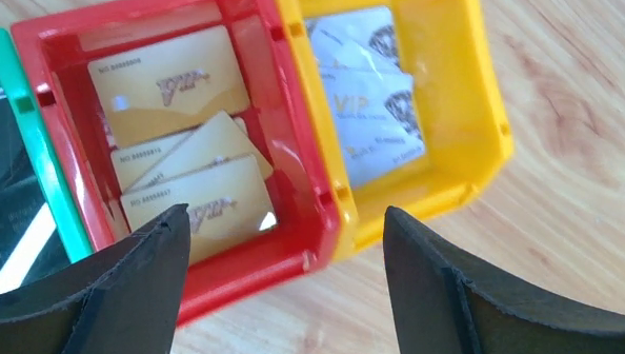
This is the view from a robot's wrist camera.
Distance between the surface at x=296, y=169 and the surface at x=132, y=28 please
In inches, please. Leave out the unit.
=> 4.5
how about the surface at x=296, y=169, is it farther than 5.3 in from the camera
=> yes
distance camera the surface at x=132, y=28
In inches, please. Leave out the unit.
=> 8.9
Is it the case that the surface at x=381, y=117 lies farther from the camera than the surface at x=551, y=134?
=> no
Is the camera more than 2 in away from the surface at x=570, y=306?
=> yes
